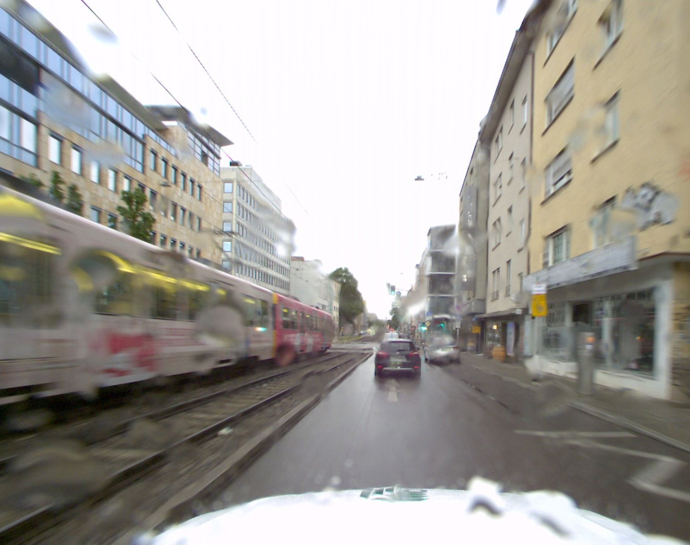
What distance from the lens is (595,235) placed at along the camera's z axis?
494 inches

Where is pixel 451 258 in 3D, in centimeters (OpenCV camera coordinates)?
(1612, -193, 6067)

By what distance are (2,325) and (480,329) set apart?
97.7 ft

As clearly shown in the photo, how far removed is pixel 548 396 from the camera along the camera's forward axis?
9652 mm

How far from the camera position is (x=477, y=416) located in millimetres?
7495

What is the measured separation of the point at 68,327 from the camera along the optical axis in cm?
716

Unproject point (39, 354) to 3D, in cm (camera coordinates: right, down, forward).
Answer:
(-449, 125, 653)

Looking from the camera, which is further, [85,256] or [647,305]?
[647,305]

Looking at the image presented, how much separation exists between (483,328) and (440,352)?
10.2m

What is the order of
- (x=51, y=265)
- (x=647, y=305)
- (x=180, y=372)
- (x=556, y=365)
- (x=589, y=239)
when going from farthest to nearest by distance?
(x=556, y=365) > (x=589, y=239) > (x=647, y=305) > (x=180, y=372) > (x=51, y=265)

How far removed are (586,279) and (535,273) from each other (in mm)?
6320

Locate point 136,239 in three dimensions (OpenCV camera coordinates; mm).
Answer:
(-4257, -600, 9257)

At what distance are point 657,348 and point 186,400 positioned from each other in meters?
11.0

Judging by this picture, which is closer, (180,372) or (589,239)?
(180,372)

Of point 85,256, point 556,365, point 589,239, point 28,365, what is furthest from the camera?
point 556,365

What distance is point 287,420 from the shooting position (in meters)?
6.83

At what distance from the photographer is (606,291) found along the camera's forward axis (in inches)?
444

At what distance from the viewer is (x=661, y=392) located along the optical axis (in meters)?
8.42

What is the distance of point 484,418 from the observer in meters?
7.28

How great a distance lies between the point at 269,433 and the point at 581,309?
1670 centimetres

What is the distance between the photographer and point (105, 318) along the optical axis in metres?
8.04

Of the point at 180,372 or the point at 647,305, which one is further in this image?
the point at 647,305

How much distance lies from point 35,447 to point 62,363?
4.83ft
